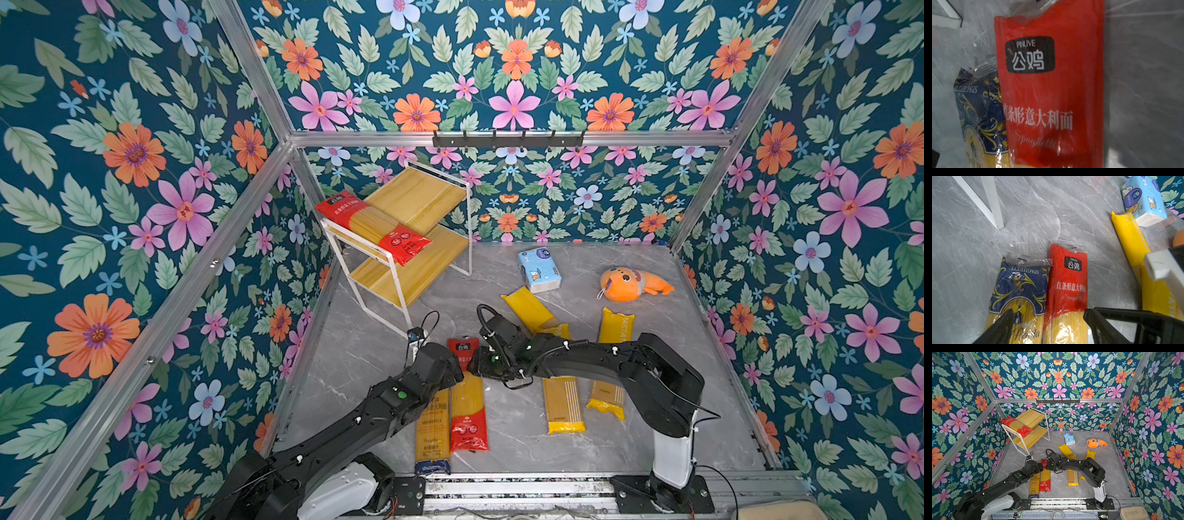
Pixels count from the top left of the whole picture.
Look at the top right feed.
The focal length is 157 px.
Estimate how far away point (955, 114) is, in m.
0.242
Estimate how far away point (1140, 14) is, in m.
0.089
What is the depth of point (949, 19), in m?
0.176
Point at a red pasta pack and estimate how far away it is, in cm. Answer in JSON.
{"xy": [1052, 81], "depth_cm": 9.8}
